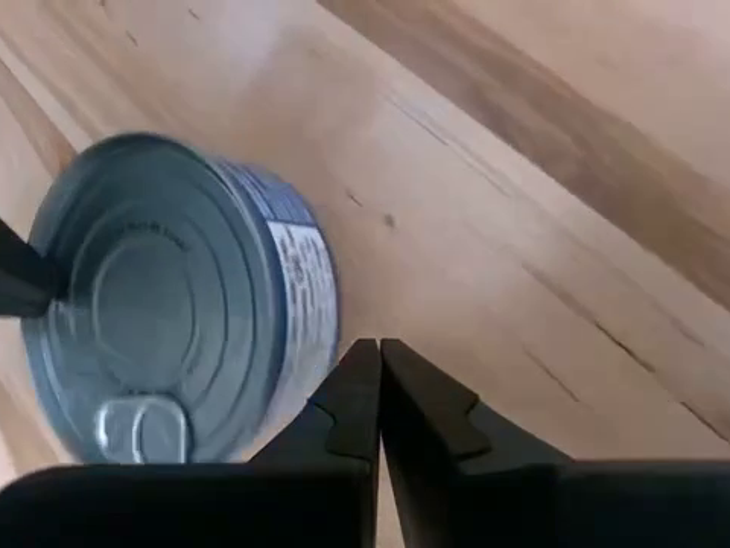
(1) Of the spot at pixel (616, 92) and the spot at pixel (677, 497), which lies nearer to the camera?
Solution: the spot at pixel (677, 497)
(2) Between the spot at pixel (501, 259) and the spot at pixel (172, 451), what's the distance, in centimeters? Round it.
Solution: about 9 cm
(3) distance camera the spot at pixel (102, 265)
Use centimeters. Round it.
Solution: about 12 cm
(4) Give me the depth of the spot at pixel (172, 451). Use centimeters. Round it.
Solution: about 11 cm
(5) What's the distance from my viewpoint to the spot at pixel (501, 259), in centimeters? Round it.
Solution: about 11 cm
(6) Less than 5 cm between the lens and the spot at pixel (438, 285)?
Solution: no
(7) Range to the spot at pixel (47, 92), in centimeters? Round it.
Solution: about 18 cm
